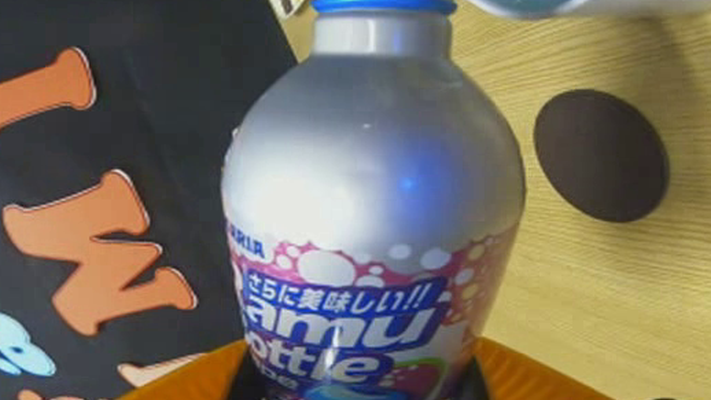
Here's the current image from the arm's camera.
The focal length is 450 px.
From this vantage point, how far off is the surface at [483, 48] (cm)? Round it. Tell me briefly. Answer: Approximately 29 cm.
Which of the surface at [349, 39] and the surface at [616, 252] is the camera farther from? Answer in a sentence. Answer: The surface at [616, 252] is further away.
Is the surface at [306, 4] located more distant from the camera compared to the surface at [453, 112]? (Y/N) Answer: Y
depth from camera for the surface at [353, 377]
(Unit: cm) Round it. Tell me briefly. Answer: 10 cm, roughly.
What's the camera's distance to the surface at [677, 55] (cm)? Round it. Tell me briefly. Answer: Approximately 17 cm.
